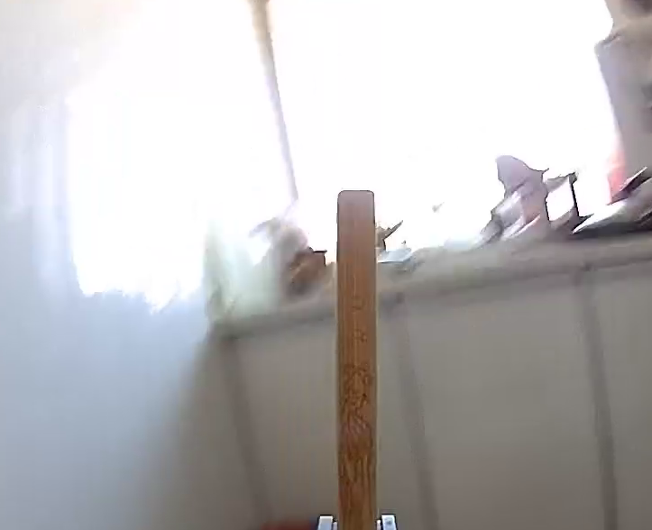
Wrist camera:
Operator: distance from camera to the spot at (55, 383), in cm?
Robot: 73.3
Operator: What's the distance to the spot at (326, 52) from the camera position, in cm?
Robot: 200.2
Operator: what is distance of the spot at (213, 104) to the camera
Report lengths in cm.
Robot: 150.9
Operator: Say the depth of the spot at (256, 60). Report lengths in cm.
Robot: 196.6
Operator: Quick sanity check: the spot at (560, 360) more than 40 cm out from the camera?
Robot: yes
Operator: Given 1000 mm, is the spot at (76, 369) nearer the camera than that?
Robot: yes
